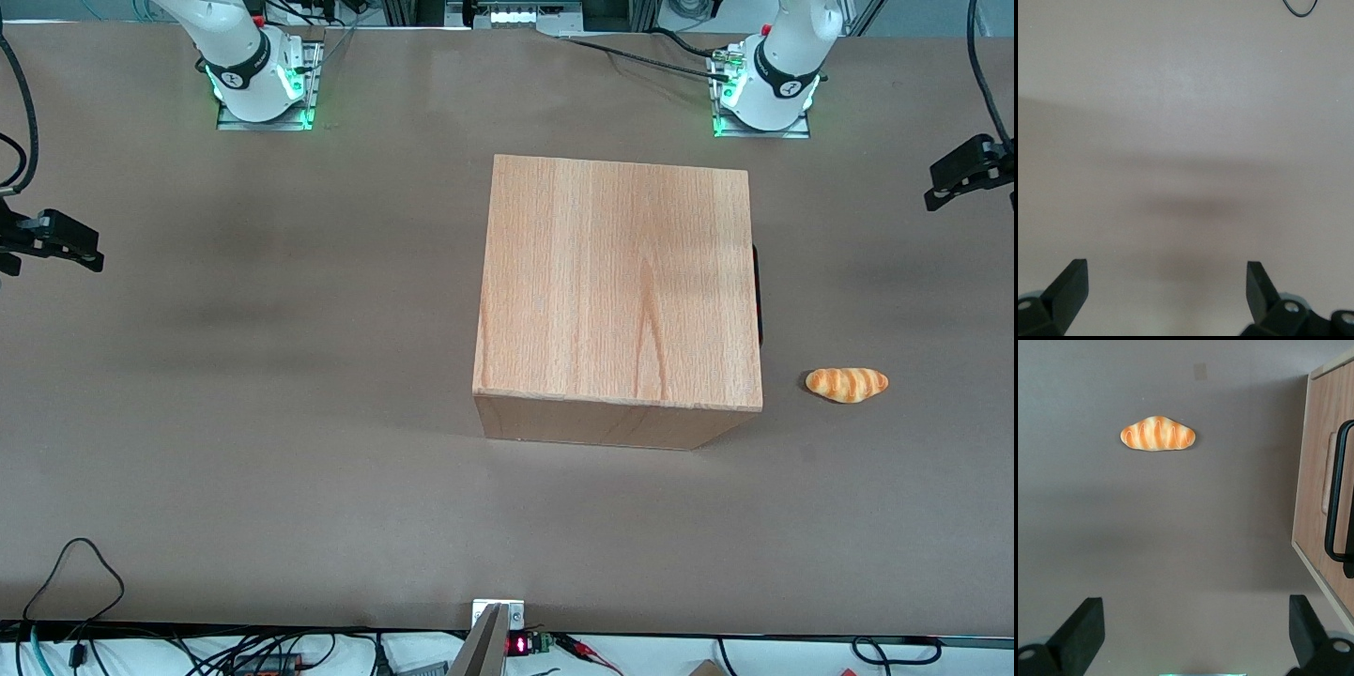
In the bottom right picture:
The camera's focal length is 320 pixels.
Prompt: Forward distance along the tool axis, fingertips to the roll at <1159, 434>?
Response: 42.8 cm.

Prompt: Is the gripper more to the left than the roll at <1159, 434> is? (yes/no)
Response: No.

